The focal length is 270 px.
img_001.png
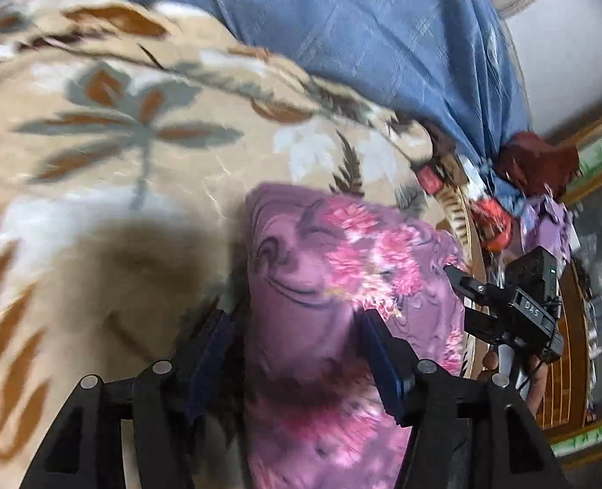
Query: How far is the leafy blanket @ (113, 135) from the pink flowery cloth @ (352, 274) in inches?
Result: About 6.6 inches.
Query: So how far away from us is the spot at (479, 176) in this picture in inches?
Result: About 22.1 inches.
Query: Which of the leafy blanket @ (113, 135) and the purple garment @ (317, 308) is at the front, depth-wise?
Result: The purple garment.
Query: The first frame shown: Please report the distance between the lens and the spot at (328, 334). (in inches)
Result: About 4.2 inches.
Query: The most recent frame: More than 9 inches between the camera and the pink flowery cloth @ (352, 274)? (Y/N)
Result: N.
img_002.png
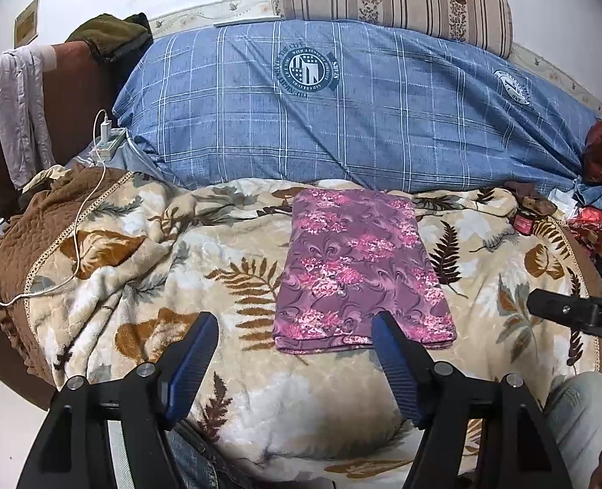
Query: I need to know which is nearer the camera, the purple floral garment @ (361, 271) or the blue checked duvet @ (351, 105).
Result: The purple floral garment.
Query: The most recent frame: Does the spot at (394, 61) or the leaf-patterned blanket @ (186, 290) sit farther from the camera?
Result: The spot at (394, 61).
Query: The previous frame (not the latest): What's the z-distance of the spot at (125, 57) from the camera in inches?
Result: About 5.8 inches.
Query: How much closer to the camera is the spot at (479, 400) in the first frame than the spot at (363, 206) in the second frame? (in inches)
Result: 15.1 inches.
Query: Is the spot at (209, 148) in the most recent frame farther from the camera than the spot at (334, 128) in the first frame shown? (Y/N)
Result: Y.
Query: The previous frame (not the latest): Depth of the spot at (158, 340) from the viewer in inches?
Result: About 4.4 inches.
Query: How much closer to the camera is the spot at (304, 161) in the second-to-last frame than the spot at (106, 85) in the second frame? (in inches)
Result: 10.0 inches.
